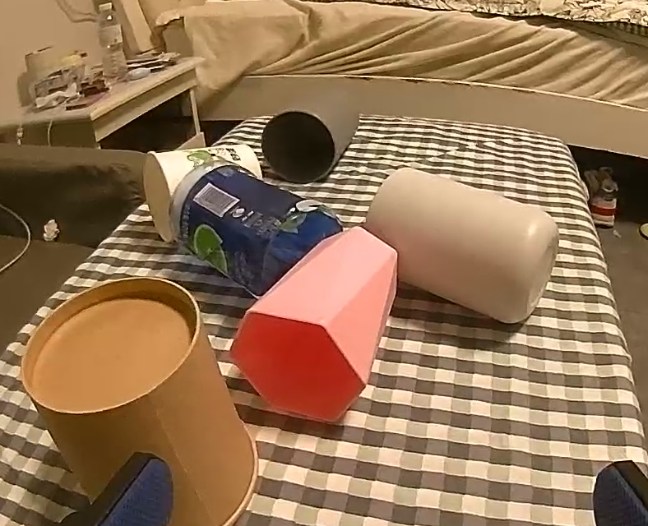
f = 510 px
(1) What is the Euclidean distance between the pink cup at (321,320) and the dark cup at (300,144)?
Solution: 10.9 inches
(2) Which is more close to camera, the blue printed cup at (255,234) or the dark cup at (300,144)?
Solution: the blue printed cup
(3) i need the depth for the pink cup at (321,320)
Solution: 8.3 inches
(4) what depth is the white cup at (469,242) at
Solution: 10.5 inches
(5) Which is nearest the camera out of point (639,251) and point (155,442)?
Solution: point (155,442)
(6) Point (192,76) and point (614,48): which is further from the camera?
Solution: point (192,76)
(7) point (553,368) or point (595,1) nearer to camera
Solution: point (553,368)
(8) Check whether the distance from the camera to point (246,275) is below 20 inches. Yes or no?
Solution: yes
